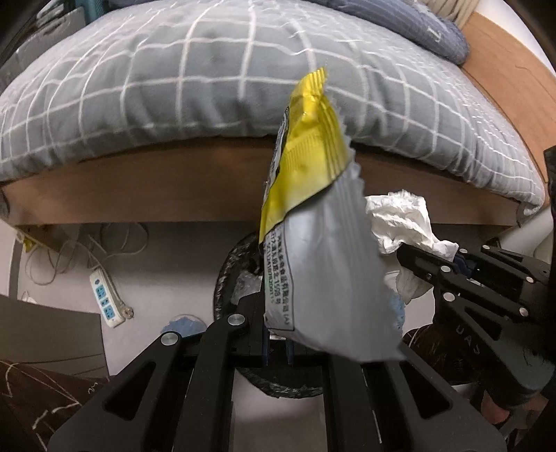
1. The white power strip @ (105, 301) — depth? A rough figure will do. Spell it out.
four hundred thirty millimetres
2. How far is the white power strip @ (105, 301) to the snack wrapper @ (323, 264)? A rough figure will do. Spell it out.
six hundred forty-one millimetres
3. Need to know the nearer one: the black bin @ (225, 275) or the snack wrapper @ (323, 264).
the snack wrapper
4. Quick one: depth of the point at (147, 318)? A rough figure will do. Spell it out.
four hundred sixty-five millimetres
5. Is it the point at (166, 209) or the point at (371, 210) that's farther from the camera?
the point at (166, 209)
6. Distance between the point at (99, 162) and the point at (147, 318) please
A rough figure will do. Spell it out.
four hundred sixty millimetres
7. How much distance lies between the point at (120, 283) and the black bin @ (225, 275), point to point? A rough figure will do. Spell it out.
four hundred twenty-eight millimetres
